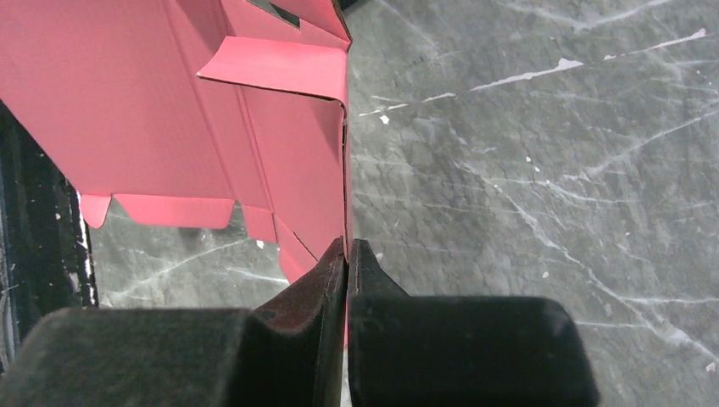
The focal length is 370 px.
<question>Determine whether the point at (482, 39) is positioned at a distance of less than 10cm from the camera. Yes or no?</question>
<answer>No.</answer>
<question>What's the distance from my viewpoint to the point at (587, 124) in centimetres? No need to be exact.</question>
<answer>~31cm.</answer>
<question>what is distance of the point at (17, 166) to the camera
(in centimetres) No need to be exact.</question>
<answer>~30cm.</answer>
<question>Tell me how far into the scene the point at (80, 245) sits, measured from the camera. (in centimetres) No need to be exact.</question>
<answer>~29cm.</answer>
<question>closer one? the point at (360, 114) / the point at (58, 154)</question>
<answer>The point at (58, 154).</answer>
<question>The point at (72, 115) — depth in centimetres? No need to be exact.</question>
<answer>~17cm.</answer>
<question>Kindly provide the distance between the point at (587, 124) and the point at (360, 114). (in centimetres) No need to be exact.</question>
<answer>~19cm.</answer>
